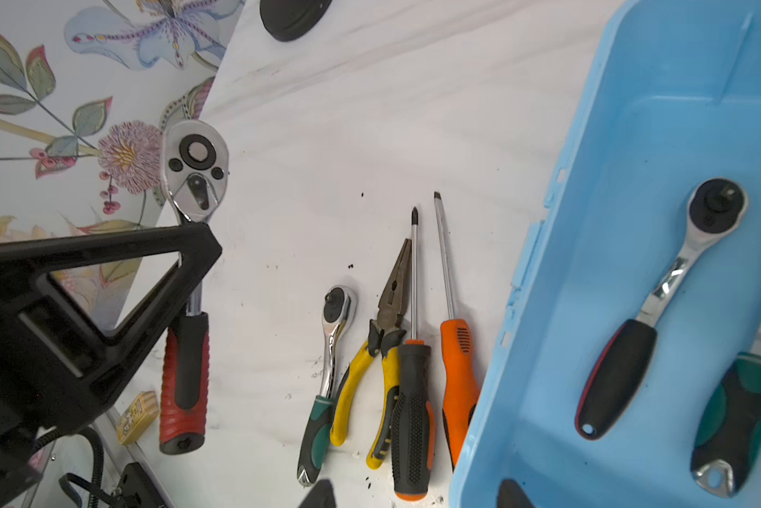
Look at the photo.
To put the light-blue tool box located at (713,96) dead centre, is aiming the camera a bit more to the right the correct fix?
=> yes
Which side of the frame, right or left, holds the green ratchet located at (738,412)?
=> right
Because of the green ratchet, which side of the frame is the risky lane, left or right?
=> right
